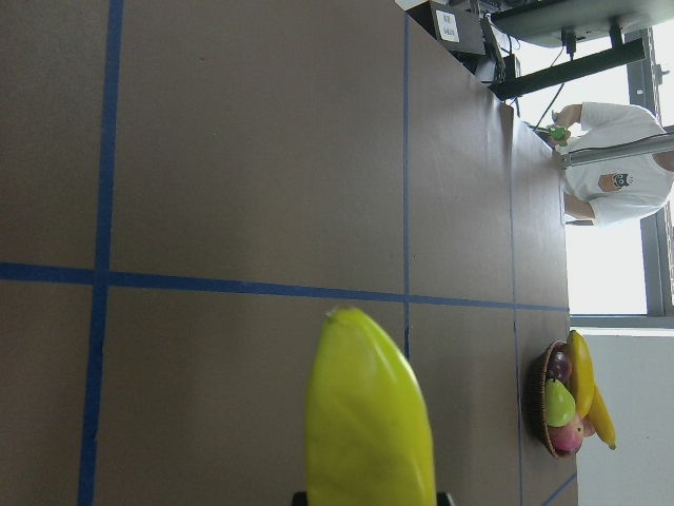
In terms of distance to the camera, between the surface at (383,266) and the surface at (297,96) the larger belongs to the surface at (383,266).
Relative to the camera, the surface at (96,281) sits at a depth of 0.325 meters.
The image puts the surface at (416,136) at a depth of 0.680 meters.
